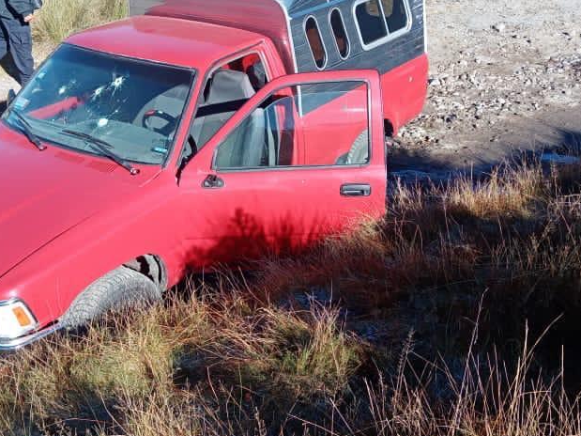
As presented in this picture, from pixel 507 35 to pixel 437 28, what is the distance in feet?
3.79

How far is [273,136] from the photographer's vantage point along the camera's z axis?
16.2ft

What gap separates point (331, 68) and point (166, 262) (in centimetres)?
271

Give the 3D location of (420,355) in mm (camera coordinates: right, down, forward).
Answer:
(612, 645, 3585)

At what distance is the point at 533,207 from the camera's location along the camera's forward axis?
5576 mm

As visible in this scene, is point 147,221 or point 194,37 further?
point 194,37

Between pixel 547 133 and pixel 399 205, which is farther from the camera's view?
pixel 547 133

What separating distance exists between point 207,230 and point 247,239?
0.33 metres

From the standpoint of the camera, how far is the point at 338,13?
21.6 feet

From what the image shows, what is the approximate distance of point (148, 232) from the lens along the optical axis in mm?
4327

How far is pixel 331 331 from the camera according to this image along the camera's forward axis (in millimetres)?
3636

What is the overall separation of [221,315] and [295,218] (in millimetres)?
1119

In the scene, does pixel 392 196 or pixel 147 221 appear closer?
pixel 147 221

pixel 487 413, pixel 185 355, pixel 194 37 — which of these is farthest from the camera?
pixel 194 37

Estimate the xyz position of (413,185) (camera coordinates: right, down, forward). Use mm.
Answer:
(1156, -308, 7103)

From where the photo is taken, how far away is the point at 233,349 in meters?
3.75

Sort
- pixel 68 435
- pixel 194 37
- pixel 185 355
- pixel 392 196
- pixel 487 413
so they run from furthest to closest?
1. pixel 392 196
2. pixel 194 37
3. pixel 185 355
4. pixel 68 435
5. pixel 487 413

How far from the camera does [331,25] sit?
652cm

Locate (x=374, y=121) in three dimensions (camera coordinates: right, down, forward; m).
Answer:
(0.58, -0.67, 5.23)

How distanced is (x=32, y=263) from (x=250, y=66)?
244cm

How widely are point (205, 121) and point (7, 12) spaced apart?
15.8 feet

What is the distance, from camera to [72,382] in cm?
357

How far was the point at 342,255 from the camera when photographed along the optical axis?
4832 mm
